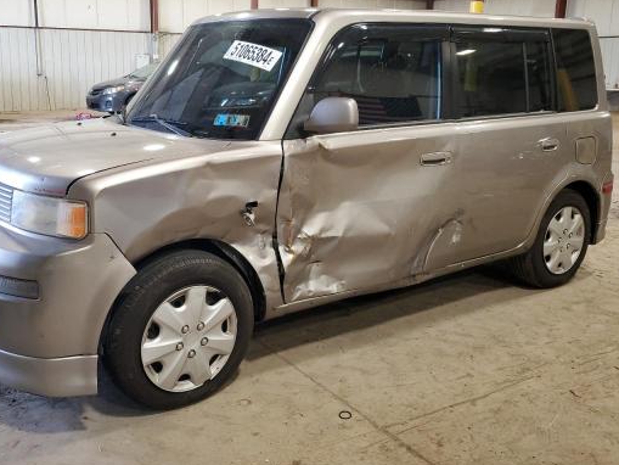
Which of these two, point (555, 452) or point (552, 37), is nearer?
point (555, 452)

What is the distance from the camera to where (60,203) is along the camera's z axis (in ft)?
7.86

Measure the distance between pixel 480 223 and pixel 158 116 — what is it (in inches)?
75.4

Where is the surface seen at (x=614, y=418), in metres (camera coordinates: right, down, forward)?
(1.32, 0.80, 2.91)

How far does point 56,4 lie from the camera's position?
1694cm

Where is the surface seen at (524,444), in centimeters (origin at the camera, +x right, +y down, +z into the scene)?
(87, 86, 269)

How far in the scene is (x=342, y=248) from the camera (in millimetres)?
3188

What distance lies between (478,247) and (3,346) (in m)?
2.61

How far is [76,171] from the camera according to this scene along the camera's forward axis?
246 cm

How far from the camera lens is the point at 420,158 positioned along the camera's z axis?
134 inches

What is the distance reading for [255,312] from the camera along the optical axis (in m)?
3.11

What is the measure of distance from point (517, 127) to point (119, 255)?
248 cm

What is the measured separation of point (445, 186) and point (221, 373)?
1.56m

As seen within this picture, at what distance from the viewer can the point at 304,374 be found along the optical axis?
3193 mm

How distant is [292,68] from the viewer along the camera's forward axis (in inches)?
118

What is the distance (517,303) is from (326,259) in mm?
1671

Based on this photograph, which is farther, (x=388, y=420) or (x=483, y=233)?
(x=483, y=233)

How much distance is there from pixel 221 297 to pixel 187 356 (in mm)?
285

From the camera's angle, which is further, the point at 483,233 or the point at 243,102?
the point at 483,233

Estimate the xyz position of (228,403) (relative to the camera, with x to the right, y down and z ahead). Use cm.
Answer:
(-36, 76, 290)

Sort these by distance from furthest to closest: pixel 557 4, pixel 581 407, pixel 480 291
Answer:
1. pixel 557 4
2. pixel 480 291
3. pixel 581 407

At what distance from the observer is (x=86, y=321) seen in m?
2.46

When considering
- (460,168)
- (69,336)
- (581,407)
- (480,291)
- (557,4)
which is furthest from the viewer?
(557,4)
